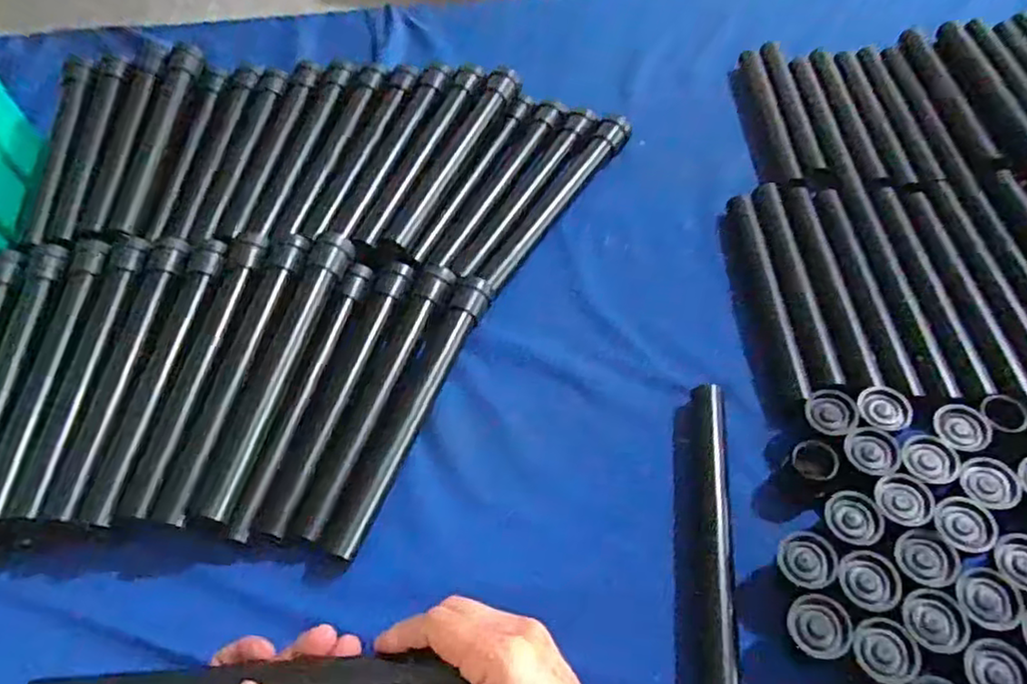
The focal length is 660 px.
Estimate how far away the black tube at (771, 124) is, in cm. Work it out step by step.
Endpoints: (744, 52), (787, 181)
Actual size ~ 14.0 cm
Size in the image = sqrt((787 - 744)**2 + (181 - 52)**2) = 136 px
Depth = focal length * actual size / size in the image = 660 * 14.0 / 136 = 67.9 cm
